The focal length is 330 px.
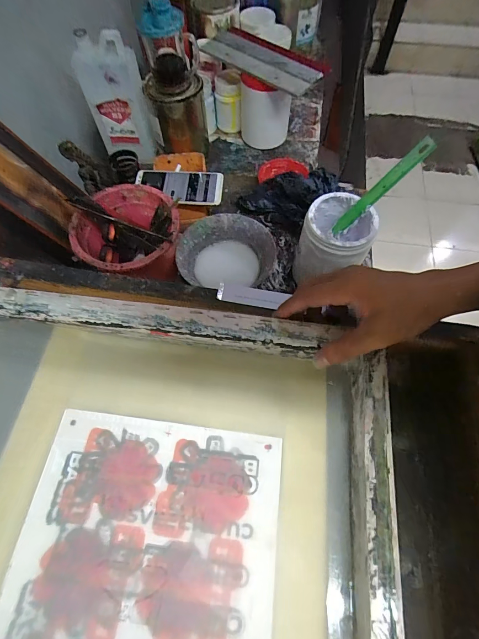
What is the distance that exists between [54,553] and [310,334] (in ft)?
0.958

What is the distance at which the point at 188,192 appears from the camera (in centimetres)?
57.5

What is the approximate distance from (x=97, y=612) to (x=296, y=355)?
0.271 meters

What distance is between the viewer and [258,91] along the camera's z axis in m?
0.607

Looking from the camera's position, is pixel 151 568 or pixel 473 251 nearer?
pixel 151 568

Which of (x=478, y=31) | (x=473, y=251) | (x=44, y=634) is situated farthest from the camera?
(x=478, y=31)

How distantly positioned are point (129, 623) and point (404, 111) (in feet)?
8.880

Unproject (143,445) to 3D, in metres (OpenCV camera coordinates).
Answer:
(-0.091, 0.119, 0.310)

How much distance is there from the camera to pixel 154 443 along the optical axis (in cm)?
31.0

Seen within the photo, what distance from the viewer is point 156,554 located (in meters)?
0.272

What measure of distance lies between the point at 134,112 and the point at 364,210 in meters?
0.458

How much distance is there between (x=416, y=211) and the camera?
164.9 centimetres

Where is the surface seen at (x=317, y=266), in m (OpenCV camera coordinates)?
(0.116, -0.079, 0.488)

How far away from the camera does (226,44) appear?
61.6 cm

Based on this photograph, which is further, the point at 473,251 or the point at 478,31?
the point at 478,31

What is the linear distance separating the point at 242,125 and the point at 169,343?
609 mm

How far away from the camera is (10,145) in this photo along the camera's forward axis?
46.3cm

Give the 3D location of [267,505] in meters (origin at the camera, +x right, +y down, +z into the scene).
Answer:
(0.025, 0.164, 0.289)

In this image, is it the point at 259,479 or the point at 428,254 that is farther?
the point at 428,254

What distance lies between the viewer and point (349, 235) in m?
0.512

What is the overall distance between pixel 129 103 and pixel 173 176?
0.150 metres

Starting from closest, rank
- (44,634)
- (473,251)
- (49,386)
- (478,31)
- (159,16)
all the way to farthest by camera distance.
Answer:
1. (44,634)
2. (49,386)
3. (159,16)
4. (473,251)
5. (478,31)

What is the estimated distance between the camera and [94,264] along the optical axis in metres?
0.437
